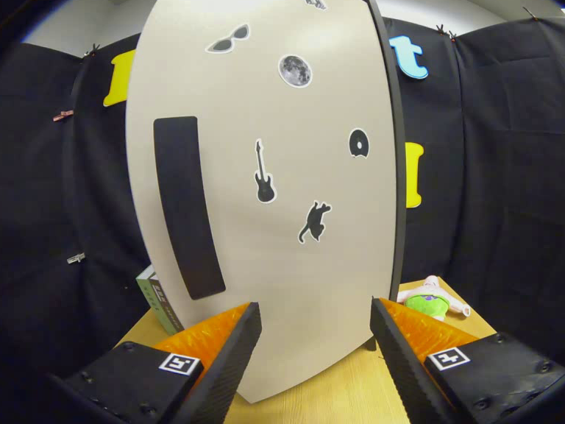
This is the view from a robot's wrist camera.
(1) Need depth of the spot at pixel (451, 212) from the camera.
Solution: 43.4 inches
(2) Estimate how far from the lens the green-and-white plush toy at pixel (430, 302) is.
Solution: 24.2 inches
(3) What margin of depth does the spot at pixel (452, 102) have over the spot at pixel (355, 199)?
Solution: 23.4 inches
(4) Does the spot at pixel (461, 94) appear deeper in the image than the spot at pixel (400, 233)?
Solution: Yes
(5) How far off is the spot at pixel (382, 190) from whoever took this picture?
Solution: 14.3 inches
